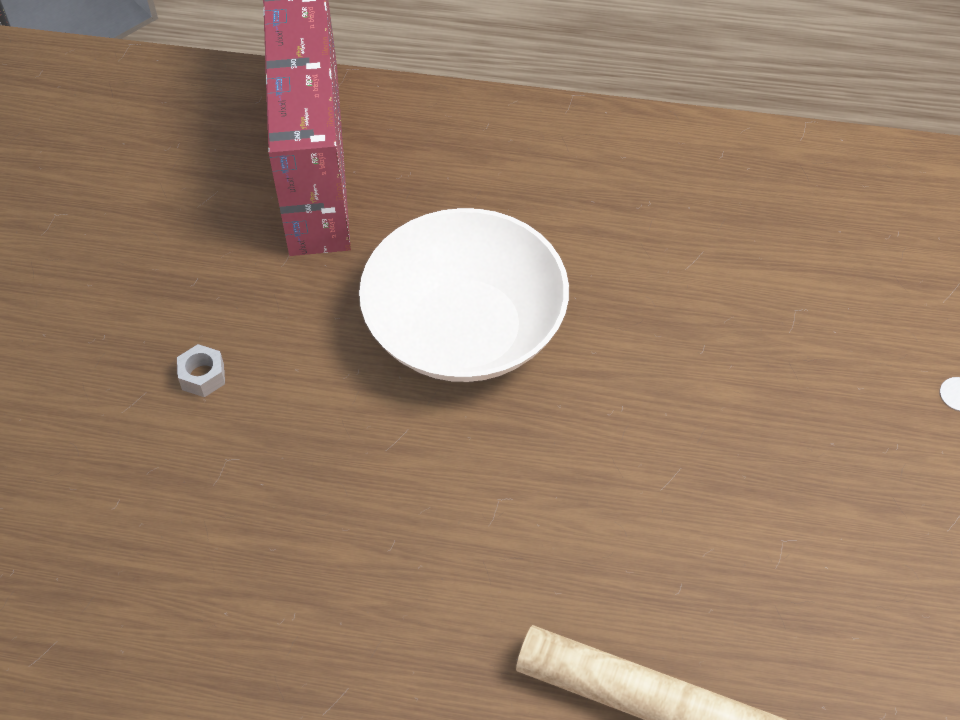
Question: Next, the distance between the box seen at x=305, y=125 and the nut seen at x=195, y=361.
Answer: about 15.5 centimetres

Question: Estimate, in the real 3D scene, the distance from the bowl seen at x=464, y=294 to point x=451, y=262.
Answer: about 2.2 centimetres

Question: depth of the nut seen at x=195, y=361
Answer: about 83.5 centimetres

